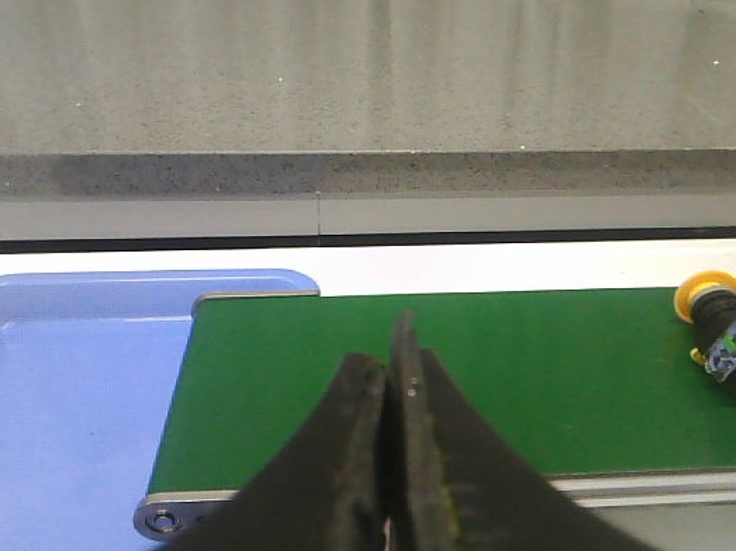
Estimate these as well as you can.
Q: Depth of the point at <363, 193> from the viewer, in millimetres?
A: 598 millimetres
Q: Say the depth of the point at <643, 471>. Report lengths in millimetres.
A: 331 millimetres
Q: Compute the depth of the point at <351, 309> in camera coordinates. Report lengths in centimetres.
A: 43.5 centimetres
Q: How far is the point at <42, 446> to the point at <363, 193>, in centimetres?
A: 30.9 centimetres
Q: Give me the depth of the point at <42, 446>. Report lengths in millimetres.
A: 426 millimetres
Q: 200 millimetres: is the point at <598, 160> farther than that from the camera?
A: yes
